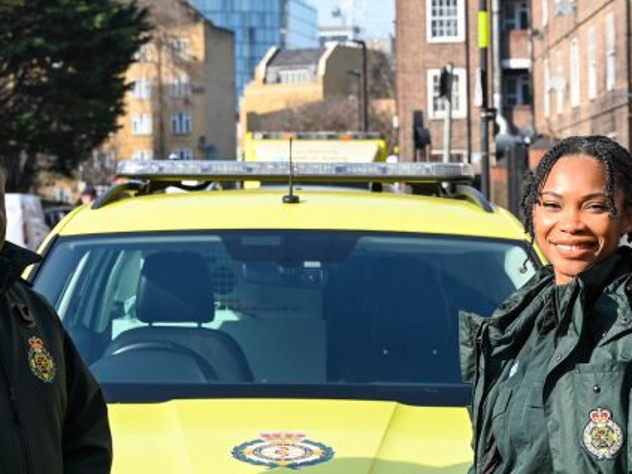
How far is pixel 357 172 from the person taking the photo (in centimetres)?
615

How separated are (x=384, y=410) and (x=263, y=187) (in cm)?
224

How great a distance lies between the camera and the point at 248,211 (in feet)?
18.3

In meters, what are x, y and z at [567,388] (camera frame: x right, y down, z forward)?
(0.46, 0.28, 3.10)

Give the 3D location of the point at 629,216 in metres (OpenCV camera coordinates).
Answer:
(0.61, -0.04, 3.28)

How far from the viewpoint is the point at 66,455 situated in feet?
11.7

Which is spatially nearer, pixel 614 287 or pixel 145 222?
pixel 614 287

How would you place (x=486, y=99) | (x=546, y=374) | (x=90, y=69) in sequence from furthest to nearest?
1. (x=90, y=69)
2. (x=486, y=99)
3. (x=546, y=374)

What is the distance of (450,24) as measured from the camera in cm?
6419

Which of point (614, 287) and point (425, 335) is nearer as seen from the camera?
point (614, 287)

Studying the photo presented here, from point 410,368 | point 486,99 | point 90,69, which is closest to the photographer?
point 410,368

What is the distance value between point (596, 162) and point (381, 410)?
153 cm

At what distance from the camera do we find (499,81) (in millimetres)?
25674

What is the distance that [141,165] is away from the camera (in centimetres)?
623

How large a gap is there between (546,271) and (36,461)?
3.59 ft

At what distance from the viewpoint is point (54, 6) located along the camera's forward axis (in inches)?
1619

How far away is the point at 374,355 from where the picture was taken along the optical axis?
5.06 m

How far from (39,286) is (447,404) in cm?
145

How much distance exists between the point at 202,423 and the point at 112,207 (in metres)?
1.43

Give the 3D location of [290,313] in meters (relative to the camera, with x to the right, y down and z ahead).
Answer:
(-0.08, 0.24, 5.23)

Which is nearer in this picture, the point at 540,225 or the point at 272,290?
the point at 540,225

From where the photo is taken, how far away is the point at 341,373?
16.4 ft

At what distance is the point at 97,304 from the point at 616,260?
97.9 inches
